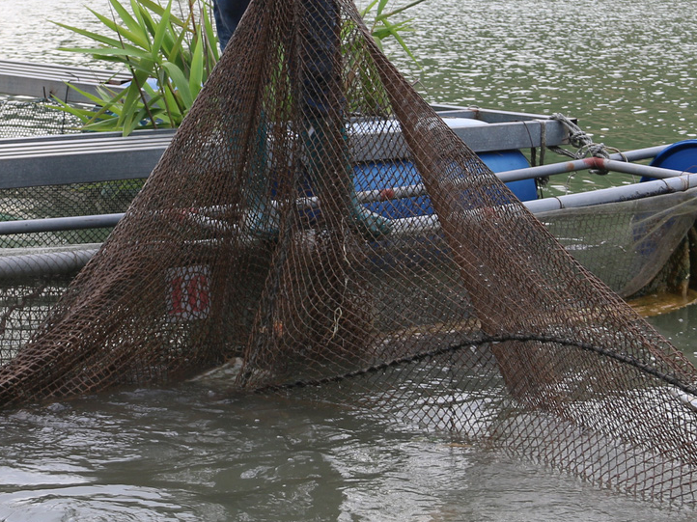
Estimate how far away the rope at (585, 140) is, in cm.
673.0
